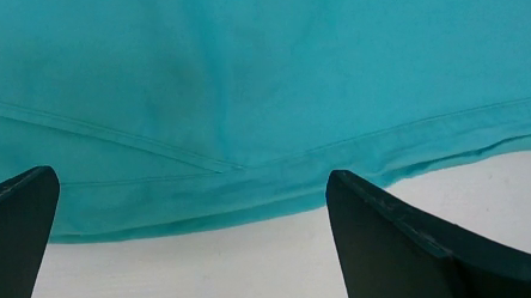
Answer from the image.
> How far ahead of your fingertips is the fabric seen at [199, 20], counting only the way the gripper faces, in centimetres? Digits only.
13.0
